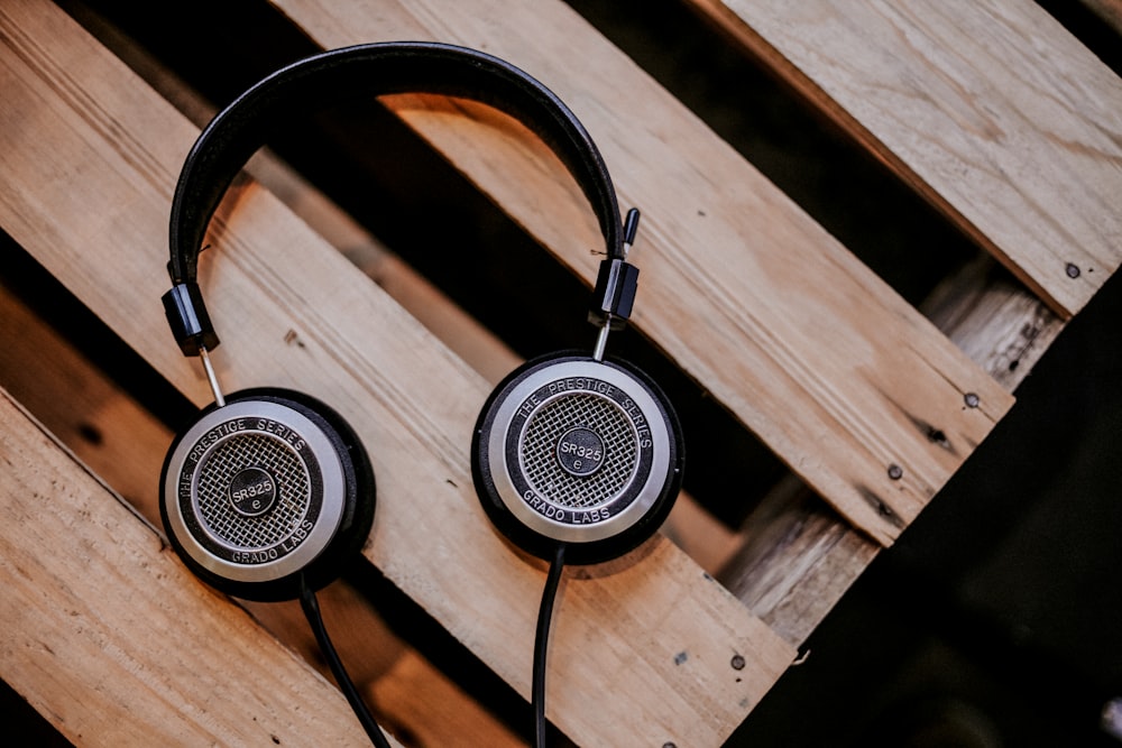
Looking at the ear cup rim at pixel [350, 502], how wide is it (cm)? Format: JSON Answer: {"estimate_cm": 7.1}
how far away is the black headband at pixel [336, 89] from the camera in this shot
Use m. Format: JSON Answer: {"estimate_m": 0.359}
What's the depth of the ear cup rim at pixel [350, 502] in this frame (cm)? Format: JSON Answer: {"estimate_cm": 33.6}
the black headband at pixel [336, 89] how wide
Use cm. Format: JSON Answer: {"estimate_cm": 13.4}
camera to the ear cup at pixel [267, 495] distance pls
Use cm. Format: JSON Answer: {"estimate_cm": 32.9}
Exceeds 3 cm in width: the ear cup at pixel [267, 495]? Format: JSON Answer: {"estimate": true}
